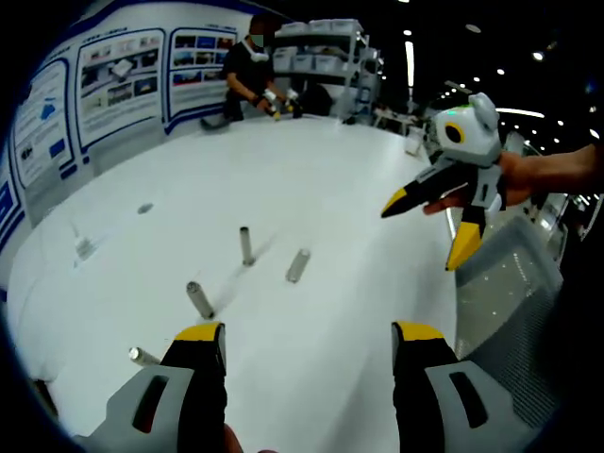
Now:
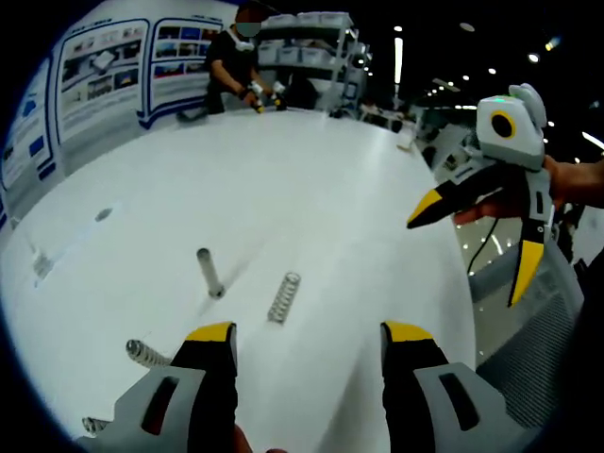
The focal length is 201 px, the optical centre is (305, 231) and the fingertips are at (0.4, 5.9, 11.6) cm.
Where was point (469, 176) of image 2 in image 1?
[431, 176]
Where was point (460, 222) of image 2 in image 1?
[428, 212]
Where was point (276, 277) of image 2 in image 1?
[292, 252]
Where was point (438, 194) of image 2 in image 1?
[405, 191]
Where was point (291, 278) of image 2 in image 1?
[303, 253]
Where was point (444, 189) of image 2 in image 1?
[410, 187]
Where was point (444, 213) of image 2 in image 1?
[410, 206]
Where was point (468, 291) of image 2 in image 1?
[453, 275]
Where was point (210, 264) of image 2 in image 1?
[248, 239]
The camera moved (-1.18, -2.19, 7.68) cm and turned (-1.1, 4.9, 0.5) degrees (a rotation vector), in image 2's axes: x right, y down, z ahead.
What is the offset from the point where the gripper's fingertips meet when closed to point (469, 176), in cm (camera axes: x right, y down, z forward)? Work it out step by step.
Match in image 1: (431, 176)
Lens distortion: too large to triangulate
Depth by eye ≈ 14.5 cm
Right of the camera ≈ 16.4 cm
Down from the camera ≈ -5.5 cm
From the fingertips = (right, down, depth) − fingertips = (16.4, -5.5, 14.5) − (0.4, 5.9, 11.6) = (16.0, -11.4, 2.9) cm
Between the fingers? no
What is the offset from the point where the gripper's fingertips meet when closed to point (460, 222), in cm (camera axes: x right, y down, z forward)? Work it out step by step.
Match in image 1: (428, 212)
Lens distortion: too large to triangulate
Depth by eye ≈ 17.4 cm
Right of the camera ≈ 17.2 cm
Down from the camera ≈ -1.0 cm
From the fingertips = (right, down, depth) − fingertips = (17.2, -1.0, 17.4) − (0.4, 5.9, 11.6) = (16.8, -6.9, 5.8) cm
Between the fingers? no
